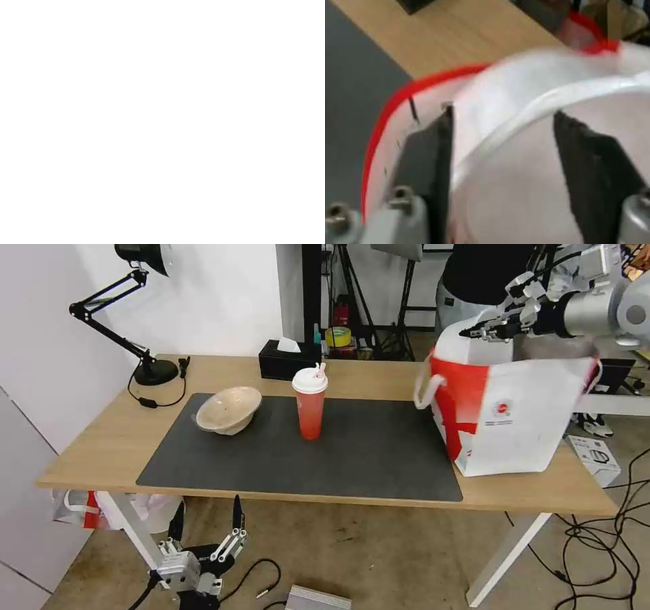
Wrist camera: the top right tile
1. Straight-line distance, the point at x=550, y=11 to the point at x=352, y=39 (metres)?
Roughly 0.547 m
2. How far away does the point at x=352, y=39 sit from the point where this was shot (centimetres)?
Roughly 57.1 cm
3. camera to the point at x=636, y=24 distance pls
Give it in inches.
Roughly 73.6 in
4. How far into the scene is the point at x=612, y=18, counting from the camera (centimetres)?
Roughly 168.0 cm
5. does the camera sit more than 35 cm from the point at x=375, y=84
Yes
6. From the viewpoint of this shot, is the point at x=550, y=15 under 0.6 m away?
No
